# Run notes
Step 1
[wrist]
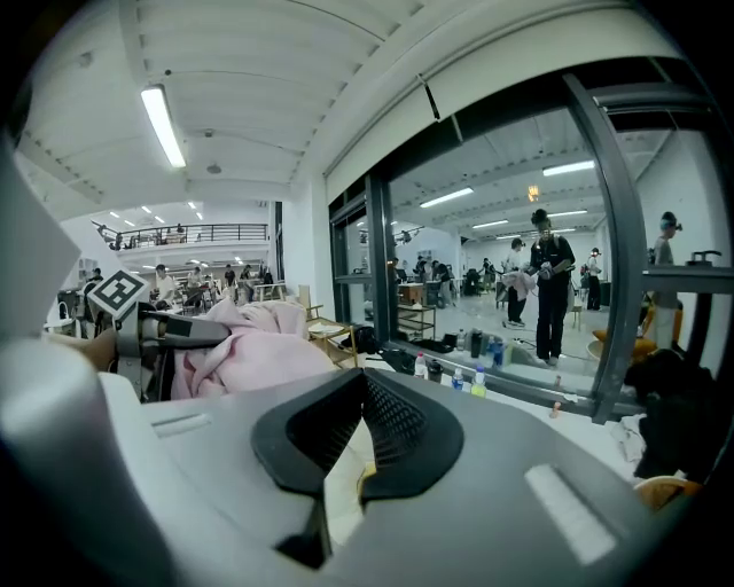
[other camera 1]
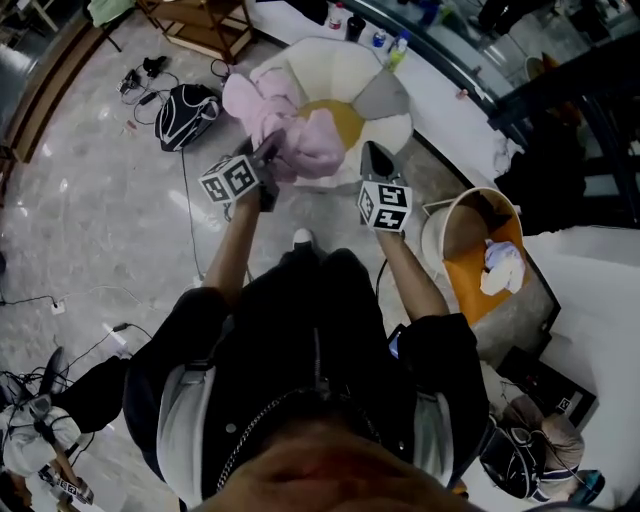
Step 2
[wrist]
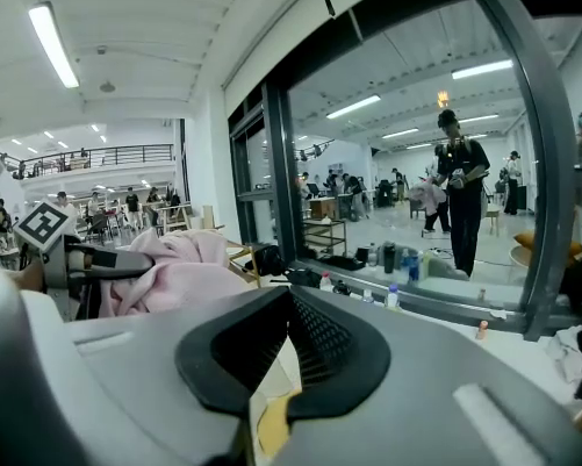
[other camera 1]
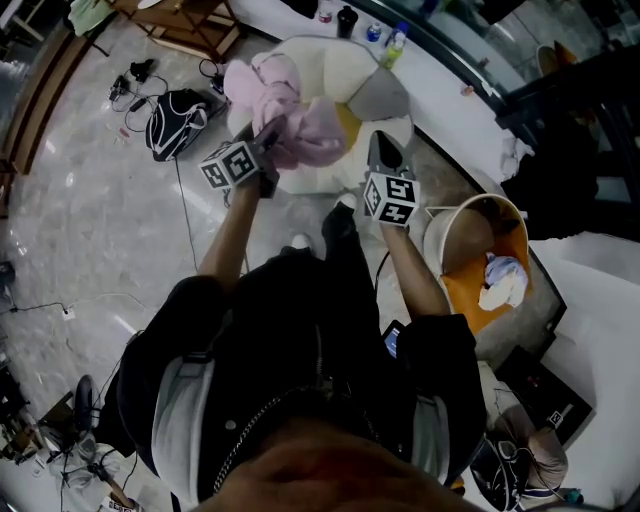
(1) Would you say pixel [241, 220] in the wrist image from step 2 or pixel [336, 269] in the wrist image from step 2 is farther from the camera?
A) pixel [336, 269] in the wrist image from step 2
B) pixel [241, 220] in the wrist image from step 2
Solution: B) pixel [241, 220] in the wrist image from step 2
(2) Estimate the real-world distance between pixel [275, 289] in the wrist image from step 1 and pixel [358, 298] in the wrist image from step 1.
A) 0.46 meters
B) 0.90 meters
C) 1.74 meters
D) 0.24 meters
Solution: C) 1.74 meters
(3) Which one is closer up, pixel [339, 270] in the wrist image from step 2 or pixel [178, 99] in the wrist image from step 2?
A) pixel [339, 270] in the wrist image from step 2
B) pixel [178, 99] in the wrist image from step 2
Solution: A) pixel [339, 270] in the wrist image from step 2
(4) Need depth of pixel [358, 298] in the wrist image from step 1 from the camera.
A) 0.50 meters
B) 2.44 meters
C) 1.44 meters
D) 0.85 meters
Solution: B) 2.44 meters
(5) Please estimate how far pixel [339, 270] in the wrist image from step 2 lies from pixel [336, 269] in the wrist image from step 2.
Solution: 0.04 meters.
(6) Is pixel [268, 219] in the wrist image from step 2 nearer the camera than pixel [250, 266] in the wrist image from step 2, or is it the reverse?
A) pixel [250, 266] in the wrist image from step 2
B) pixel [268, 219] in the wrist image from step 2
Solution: A) pixel [250, 266] in the wrist image from step 2
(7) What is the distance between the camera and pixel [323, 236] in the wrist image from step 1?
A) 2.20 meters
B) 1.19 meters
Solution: A) 2.20 meters
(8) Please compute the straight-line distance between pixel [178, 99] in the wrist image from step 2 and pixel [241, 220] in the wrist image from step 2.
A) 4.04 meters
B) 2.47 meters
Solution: B) 2.47 meters
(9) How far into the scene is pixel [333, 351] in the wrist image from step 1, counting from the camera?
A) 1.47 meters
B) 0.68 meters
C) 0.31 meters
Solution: A) 1.47 meters
